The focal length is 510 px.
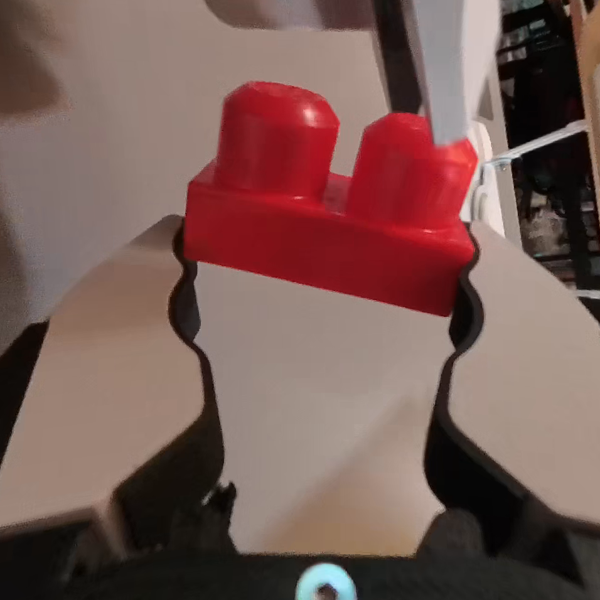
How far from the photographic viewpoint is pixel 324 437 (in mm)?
260

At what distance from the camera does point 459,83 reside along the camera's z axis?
80 mm

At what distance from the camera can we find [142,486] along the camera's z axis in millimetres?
69

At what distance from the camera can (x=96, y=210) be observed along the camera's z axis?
163 mm

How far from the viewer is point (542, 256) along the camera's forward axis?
4547 millimetres

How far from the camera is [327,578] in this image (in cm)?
5.6

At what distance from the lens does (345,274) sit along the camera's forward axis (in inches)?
4.36

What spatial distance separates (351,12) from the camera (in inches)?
5.03

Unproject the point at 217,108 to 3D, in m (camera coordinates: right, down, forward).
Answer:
(-0.034, -0.082, 0.209)

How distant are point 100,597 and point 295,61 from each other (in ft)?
0.840

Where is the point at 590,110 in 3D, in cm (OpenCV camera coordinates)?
(22.9, -14.9, 36.7)

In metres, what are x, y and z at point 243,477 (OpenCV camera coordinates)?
(-0.021, 0.068, 0.212)

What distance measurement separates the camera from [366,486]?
289 millimetres
